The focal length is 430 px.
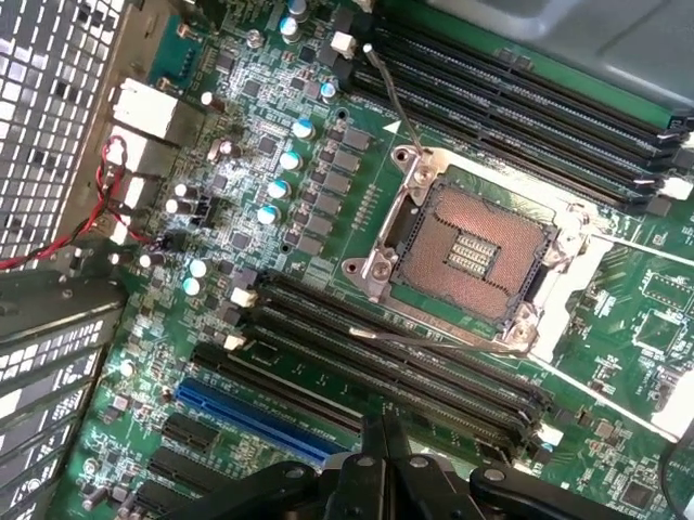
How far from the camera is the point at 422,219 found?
19.3 cm

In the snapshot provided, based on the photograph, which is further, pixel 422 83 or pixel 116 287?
pixel 116 287

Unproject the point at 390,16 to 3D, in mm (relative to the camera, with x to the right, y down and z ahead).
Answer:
(19, -107, 183)

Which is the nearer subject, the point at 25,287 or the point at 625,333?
the point at 25,287

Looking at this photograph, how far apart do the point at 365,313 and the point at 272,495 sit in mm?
116

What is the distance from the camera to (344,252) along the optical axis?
0.201 metres

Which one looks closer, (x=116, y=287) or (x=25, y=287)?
(x=25, y=287)

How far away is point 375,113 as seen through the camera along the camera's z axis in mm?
193

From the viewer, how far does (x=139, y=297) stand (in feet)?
0.693

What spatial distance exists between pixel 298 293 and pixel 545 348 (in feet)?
0.370

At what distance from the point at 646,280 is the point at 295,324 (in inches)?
6.40

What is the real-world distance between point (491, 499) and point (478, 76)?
0.538 feet

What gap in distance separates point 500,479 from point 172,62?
20.2 cm

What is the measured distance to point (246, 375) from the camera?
19.9 centimetres

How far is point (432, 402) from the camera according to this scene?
202 mm

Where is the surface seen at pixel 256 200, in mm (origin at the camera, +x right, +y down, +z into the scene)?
(-42, -30, 201)

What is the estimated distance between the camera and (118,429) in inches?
8.63

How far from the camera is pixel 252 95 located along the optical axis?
0.196 m

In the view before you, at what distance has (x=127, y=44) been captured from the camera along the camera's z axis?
0.547 feet

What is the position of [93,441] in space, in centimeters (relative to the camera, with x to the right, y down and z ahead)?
(-13.2, 9.2, 22.1)
